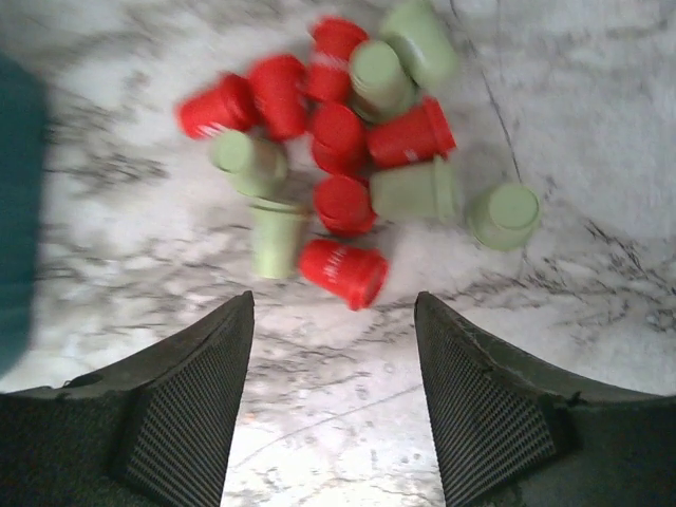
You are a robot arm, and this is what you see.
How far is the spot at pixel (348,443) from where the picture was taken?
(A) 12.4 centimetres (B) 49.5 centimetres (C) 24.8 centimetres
C
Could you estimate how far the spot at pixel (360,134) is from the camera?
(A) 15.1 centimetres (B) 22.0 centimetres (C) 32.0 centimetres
B
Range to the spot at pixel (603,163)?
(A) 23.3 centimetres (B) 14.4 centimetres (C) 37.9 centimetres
A
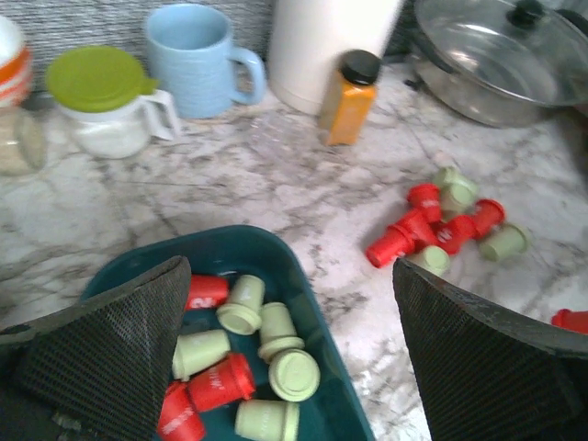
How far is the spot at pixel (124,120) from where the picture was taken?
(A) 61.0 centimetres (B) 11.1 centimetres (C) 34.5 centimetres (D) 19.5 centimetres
C
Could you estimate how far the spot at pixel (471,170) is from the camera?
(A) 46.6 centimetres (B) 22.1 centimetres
A
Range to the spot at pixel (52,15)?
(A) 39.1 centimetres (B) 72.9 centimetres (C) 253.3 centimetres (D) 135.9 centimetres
A
